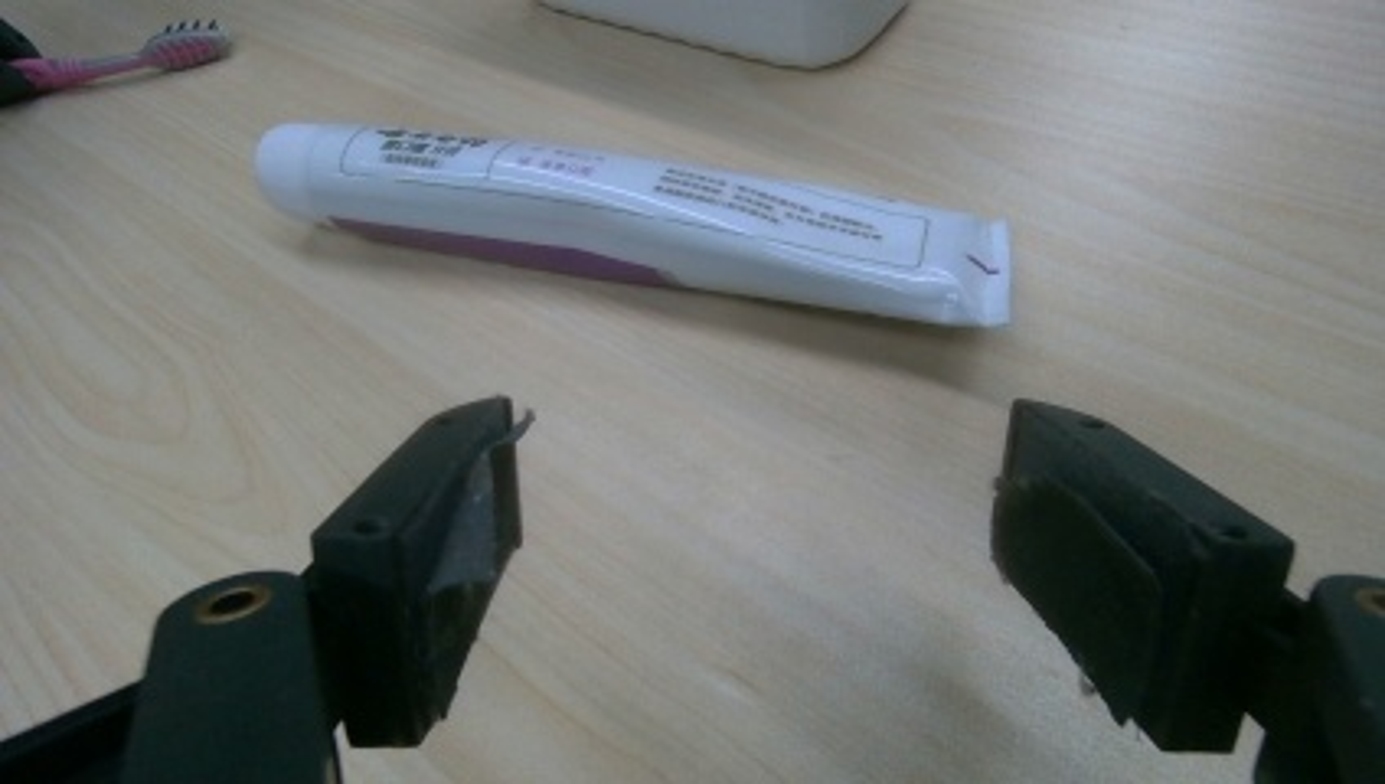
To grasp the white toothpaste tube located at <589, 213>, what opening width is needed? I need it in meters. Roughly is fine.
That'd be about 0.03 meters.
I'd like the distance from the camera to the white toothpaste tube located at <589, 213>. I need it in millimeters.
168 millimeters, roughly.
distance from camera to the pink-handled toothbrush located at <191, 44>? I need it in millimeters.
282 millimeters from the camera.
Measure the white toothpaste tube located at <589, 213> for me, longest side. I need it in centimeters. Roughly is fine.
20 centimeters, roughly.
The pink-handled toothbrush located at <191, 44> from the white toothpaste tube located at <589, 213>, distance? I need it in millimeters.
That's roughly 231 millimeters.
